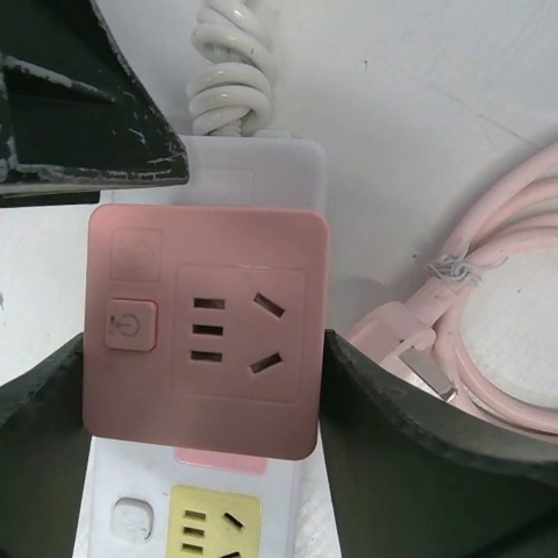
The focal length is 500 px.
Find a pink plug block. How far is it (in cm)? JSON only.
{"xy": [209, 273], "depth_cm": 11.3}
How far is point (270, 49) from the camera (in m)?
0.193
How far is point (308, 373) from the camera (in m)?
0.110
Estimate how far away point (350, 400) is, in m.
0.107
